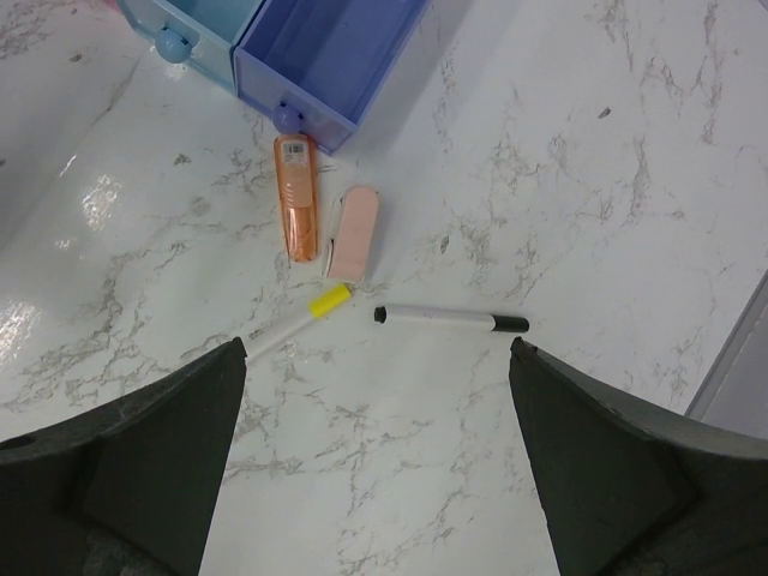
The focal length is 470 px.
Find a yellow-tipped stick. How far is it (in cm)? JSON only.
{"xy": [324, 303], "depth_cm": 32.5}
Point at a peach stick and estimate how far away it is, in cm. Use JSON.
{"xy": [355, 232], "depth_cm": 30.0}
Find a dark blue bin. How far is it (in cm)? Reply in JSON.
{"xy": [330, 55], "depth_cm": 32.0}
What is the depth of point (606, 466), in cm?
8.6
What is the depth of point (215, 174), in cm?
31.2
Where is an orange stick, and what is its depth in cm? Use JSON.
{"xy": [299, 197], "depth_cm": 31.3}
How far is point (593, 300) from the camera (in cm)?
38.7
